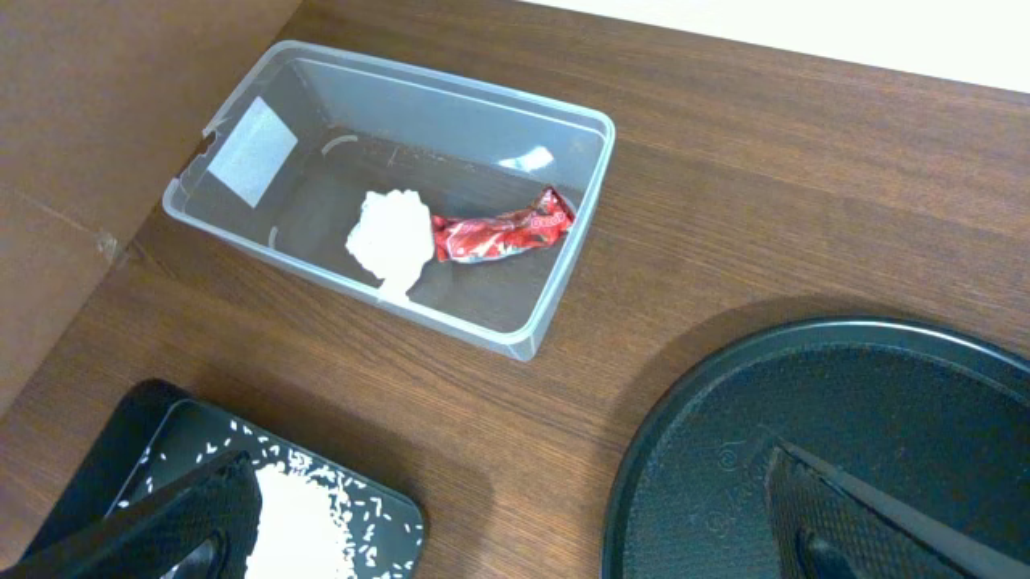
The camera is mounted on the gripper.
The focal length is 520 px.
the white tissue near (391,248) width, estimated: 7.2 cm
